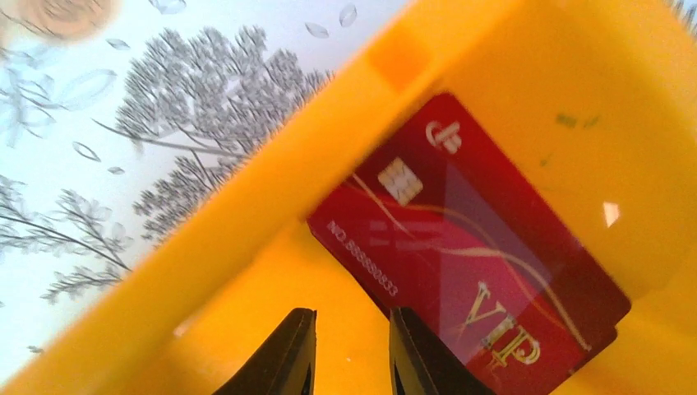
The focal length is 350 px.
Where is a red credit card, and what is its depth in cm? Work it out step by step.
Position in the image: (436, 224)
Opposite edges: (372, 153), (570, 370)
Size in pixels = √((570 − 372)² + (370 − 153)²) = 294 px
Physical size ≈ 8.8 cm
Depth = focal length × physical size / size in pixels = 350 × 8.8 / 294 = 10.5 cm
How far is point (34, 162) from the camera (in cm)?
11.6
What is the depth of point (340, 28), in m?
0.122
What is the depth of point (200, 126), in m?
0.120
